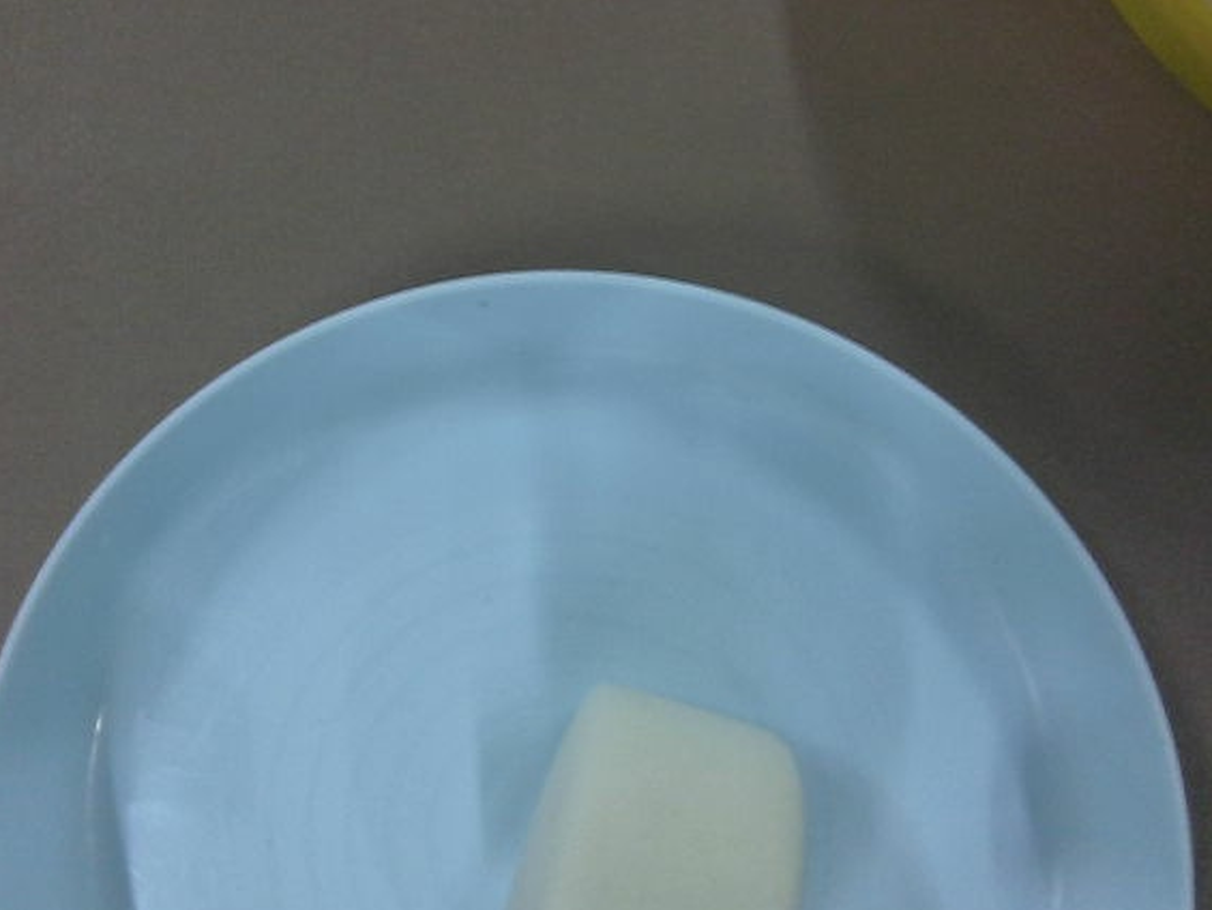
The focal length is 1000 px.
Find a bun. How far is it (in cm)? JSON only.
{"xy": [670, 808], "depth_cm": 13.8}
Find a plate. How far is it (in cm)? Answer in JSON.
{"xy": [412, 496], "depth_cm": 16.8}
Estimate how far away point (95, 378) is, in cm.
17.6
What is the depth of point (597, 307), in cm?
15.3
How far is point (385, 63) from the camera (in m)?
0.173
